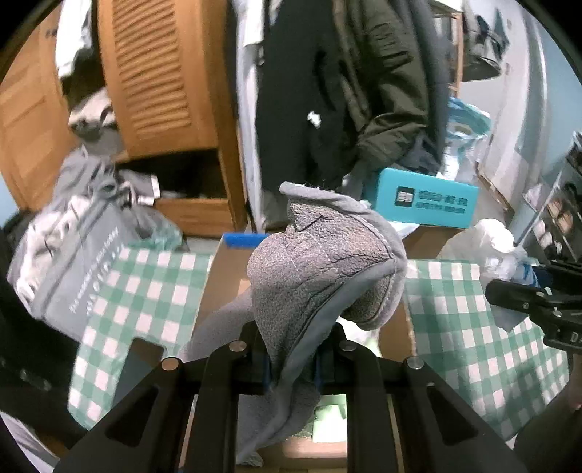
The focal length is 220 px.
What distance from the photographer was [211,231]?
2.828ft

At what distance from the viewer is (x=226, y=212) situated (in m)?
0.785

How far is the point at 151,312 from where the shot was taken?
333 mm

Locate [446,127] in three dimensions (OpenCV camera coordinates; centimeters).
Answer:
(38.2, -28.6, 38.7)

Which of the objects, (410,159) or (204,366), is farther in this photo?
(410,159)

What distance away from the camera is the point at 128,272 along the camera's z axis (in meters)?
0.375

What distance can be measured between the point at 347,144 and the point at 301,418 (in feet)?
2.060

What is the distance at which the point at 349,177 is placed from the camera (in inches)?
24.25

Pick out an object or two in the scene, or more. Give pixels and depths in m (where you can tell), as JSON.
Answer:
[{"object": "grey bag", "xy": [66, 255]}, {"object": "open cardboard box", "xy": [226, 277], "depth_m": 0.304}, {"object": "grey fleece hat", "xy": [320, 266], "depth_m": 0.081}]

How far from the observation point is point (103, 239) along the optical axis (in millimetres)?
373

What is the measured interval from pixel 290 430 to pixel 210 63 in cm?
69.6

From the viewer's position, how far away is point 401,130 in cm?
40.9

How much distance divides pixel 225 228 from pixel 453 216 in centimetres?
79.2

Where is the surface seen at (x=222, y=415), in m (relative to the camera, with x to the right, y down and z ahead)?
(-0.019, 0.047, 0.046)

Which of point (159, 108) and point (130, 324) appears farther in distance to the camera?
point (159, 108)

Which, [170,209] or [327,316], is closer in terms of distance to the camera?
[327,316]

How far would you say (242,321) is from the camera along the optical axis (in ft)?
0.401

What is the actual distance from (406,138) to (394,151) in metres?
0.045
